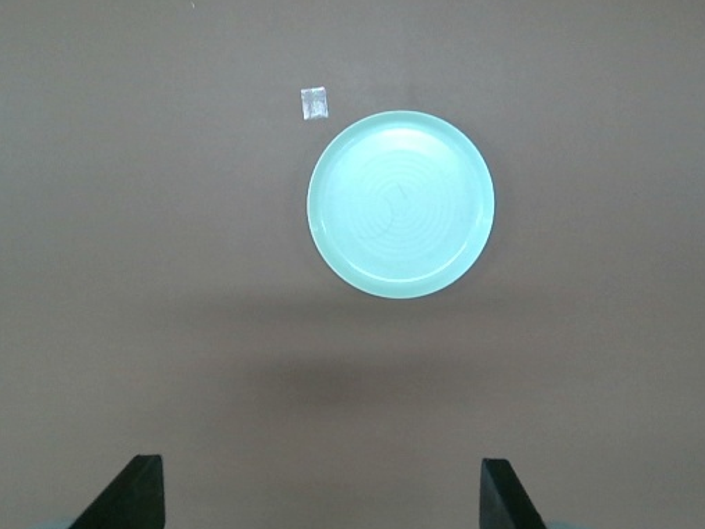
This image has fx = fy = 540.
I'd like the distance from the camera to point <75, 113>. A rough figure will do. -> I'd estimate 54 cm.
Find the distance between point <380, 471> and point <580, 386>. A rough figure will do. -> Roughly 24 cm.
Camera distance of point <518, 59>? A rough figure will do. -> 53 cm, roughly.
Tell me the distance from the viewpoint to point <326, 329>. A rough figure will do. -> The depth is 57 cm.
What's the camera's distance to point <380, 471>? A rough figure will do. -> I'd estimate 59 cm.
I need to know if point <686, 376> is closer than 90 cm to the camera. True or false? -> true
